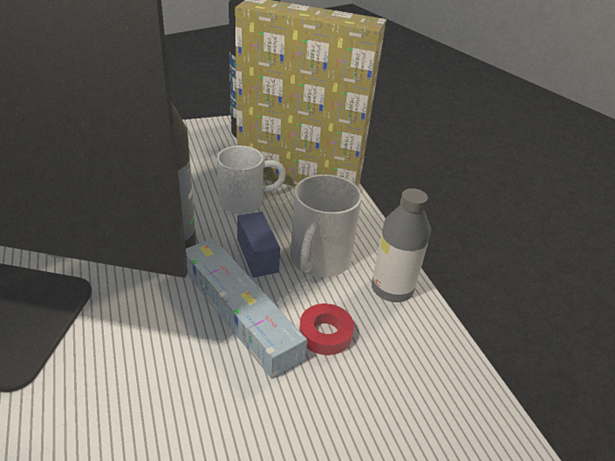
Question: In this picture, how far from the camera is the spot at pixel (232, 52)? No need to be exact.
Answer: 91 cm

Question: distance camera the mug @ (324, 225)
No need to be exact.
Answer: 67 cm

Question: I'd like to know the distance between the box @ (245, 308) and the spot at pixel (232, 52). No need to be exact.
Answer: 49 cm

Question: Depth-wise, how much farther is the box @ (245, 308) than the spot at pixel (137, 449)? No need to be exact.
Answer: 10 cm

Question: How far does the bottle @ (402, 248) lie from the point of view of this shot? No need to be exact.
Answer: 65 cm

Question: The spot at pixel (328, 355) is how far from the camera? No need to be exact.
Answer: 63 cm

